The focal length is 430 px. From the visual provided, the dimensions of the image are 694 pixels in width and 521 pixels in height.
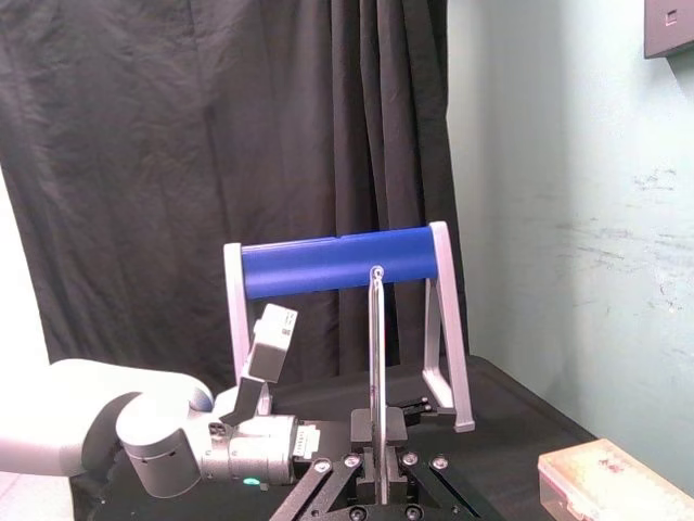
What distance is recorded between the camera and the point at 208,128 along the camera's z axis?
1.210 m

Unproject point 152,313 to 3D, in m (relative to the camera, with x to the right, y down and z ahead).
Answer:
(-0.625, 0.144, 1.336)

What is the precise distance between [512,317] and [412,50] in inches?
29.16

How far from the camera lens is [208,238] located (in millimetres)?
1266

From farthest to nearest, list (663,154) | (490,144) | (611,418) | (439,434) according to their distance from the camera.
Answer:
(490,144) → (611,418) → (663,154) → (439,434)

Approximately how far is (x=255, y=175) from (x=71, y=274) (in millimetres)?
697

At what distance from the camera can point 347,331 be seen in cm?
112.1

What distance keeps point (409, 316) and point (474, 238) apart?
48.3 centimetres

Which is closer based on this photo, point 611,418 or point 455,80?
point 611,418

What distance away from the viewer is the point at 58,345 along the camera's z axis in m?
1.381

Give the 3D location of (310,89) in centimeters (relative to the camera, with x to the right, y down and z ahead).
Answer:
(-10.7, -47.0, 112.6)

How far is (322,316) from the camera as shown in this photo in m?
1.184

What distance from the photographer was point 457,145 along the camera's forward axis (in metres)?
1.357

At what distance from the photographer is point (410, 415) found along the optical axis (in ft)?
1.325

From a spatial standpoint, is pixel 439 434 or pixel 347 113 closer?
pixel 439 434

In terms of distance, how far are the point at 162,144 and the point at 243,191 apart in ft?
0.906

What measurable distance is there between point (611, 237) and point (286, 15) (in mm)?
972

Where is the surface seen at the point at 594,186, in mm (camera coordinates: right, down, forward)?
(476, -159, 828)

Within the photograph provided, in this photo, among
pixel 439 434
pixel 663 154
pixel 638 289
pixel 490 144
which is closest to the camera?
pixel 439 434

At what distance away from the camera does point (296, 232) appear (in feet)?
3.997

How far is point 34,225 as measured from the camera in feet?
4.403

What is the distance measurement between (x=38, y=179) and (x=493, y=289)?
1445 mm

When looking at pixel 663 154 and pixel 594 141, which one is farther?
pixel 594 141
